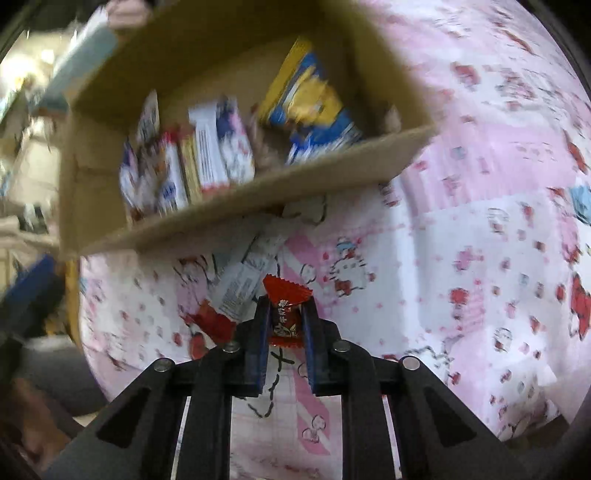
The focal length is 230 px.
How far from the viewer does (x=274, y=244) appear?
16.2cm

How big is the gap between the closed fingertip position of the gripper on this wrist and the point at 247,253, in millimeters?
53

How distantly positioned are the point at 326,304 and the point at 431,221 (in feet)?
0.290

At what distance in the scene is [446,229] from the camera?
11.8 centimetres

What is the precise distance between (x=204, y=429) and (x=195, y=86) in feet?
0.901

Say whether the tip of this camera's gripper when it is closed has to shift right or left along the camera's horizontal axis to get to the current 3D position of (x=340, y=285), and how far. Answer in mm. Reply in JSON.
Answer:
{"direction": "right", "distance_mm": 34}

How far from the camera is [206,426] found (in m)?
0.042

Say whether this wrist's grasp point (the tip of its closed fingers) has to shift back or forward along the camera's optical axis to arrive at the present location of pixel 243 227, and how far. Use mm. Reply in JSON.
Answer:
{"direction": "forward", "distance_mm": 44}

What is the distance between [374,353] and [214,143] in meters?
0.189

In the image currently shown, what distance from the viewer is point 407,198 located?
0.136 m

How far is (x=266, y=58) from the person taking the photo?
0.161 meters

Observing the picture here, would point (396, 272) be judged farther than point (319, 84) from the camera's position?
Yes

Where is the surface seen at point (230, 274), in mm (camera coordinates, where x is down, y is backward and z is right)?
(21, -161, -41)

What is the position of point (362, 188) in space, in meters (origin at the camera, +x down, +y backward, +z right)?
(-0.041, -0.151, 0.054)

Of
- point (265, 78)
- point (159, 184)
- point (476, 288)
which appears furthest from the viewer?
point (159, 184)

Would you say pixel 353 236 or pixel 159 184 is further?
pixel 159 184

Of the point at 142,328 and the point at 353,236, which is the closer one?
the point at 353,236

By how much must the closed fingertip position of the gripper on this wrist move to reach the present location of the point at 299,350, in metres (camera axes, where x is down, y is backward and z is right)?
(0.036, -0.016, 0.008)

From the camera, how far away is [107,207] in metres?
0.197

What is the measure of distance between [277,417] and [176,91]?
0.337 metres

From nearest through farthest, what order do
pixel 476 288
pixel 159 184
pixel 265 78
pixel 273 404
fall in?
1. pixel 476 288
2. pixel 273 404
3. pixel 265 78
4. pixel 159 184

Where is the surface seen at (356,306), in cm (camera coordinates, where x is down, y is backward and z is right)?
(3.9, -13.7, 4.5)

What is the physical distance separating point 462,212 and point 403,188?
1.77 inches

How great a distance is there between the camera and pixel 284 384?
0.145 meters

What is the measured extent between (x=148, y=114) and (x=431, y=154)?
10.70 inches

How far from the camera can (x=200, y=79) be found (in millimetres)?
185

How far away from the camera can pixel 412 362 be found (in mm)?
66
